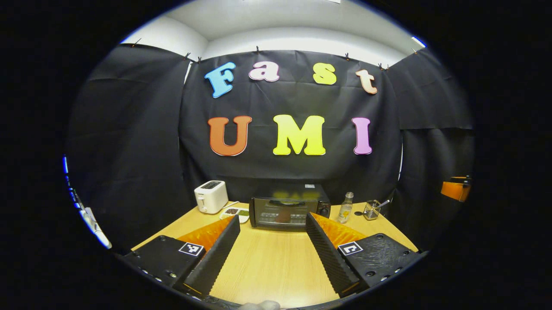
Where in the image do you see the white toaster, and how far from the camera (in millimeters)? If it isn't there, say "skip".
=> (x=211, y=196), 600 mm
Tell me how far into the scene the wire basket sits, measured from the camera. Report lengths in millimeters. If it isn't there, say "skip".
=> skip
